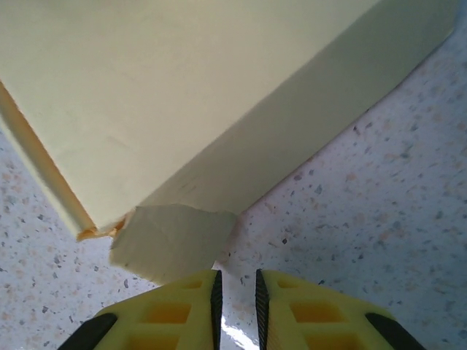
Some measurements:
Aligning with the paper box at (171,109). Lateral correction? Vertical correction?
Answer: 21mm left, 52mm up.
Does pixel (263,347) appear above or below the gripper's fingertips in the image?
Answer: Below.
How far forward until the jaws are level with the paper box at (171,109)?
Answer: About 21mm.
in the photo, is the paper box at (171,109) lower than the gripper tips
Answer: No.
